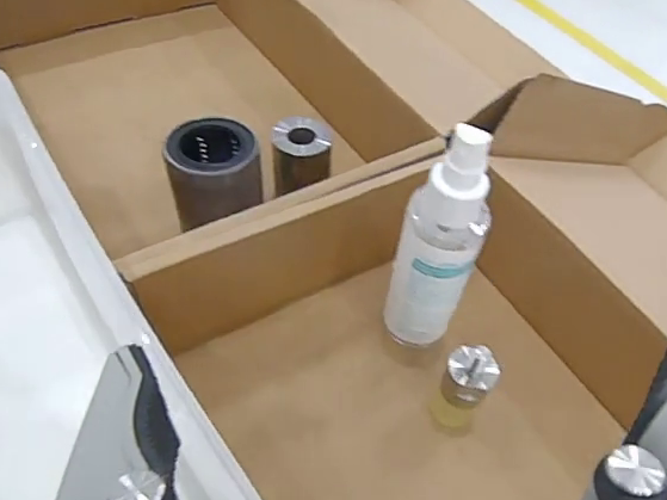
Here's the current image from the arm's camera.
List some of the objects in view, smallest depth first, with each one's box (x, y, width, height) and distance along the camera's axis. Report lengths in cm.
1. clear spray bottle: [384, 124, 108, 222]; 26.0 cm
2. small glass vial: [430, 345, 71, 87]; 27.9 cm
3. dark metal cylinder: [163, 118, 100, 112]; 29.9 cm
4. dark metal cylinder: [271, 117, 62, 79]; 35.1 cm

